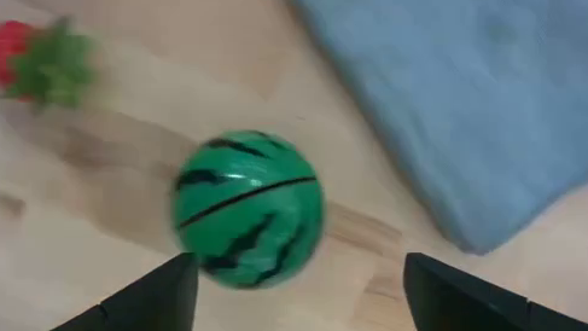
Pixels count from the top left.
With a horizontal ruler's zero at the left edge of the photo, which has the larger reading, the striped green melon or the strawberry at (34, 53)?
the striped green melon
If a horizontal line sweeps down the photo from its top edge, which would it touch first, the striped green melon or the strawberry at (34, 53)?
the strawberry
After the wrist spins the camera 360 degrees about its viewing axis, where does the strawberry at (34, 53) appear, left or right?
left
Would the grey cloth at (494, 85) mostly fit inside a crop of the image's right half?
yes
A puck slides from the grey cloth at (494, 85) horizontally toward the left border of the image. Will it go over the image's central vertical line?
yes
